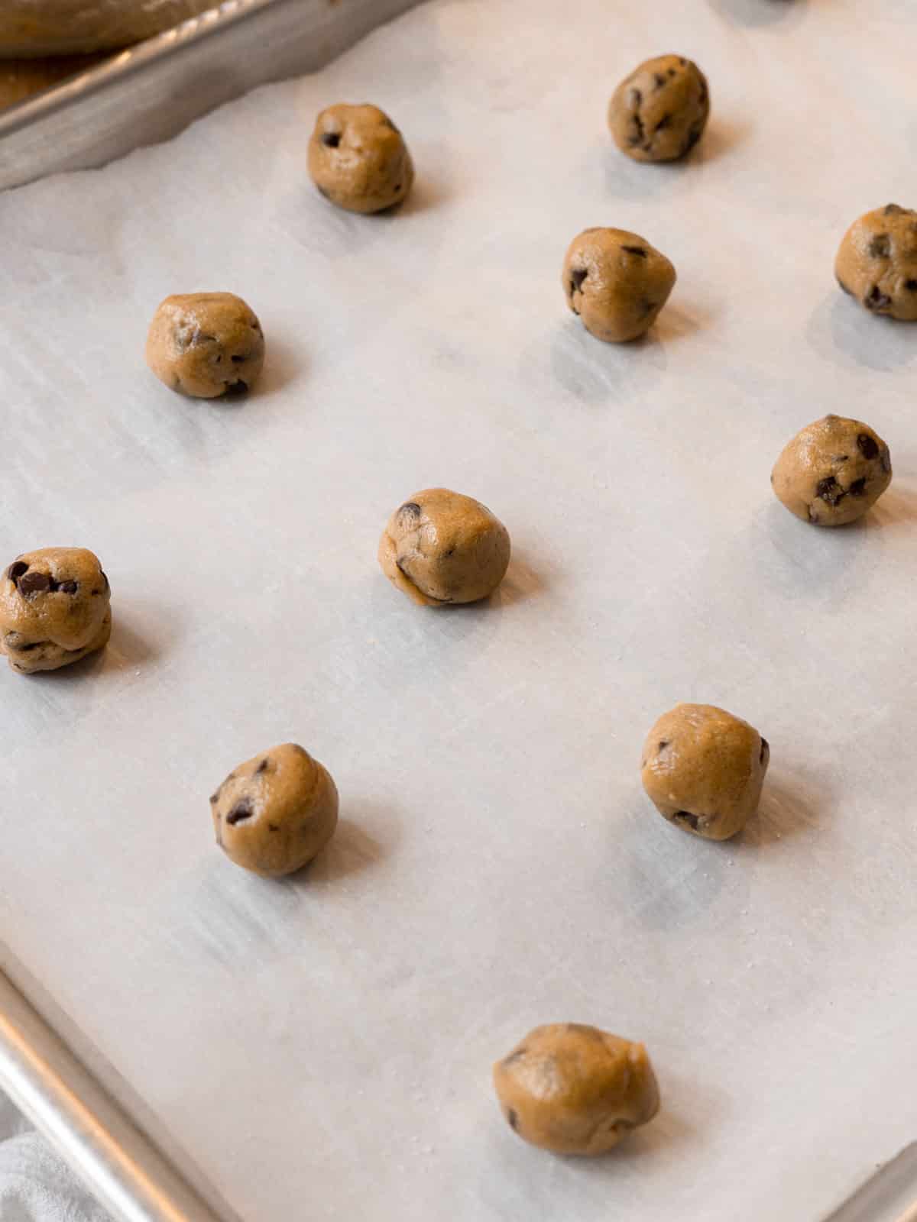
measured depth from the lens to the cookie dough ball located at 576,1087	535 millimeters
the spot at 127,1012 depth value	569 millimeters
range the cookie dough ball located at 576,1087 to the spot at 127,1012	122 millimeters
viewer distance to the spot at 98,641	636 millimeters
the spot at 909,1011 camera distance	571 millimeters
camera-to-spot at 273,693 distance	630 millimeters
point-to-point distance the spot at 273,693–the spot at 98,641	54 millimeters
